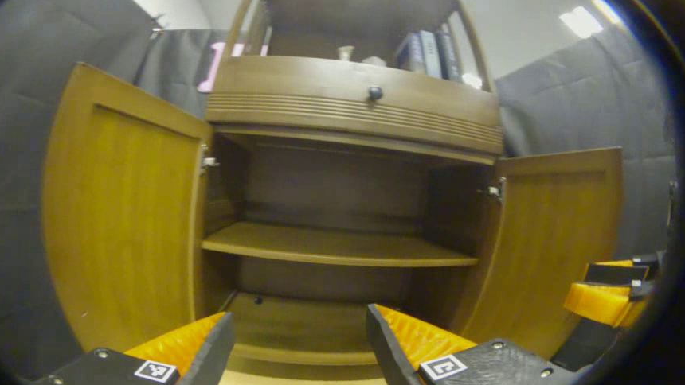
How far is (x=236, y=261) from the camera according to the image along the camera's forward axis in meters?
0.80

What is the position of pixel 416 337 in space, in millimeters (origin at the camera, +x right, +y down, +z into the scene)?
(41, 82, 106)

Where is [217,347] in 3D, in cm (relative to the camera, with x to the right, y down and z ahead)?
(-6.1, 9.5, 9.9)

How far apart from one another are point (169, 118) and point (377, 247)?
51.6 cm

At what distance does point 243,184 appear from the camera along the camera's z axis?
2.477ft

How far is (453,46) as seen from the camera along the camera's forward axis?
594 mm

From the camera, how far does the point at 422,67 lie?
1.998 ft

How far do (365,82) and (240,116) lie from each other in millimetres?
241

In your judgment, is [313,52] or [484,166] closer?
[484,166]

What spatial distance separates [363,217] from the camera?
2.787ft

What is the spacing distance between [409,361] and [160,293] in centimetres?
38.7

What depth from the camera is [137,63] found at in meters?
0.76

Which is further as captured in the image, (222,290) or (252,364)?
(222,290)

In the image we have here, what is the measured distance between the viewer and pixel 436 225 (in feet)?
2.47

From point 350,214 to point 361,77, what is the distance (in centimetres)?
52.3

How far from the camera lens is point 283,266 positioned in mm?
838

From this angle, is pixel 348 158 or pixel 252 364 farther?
pixel 348 158
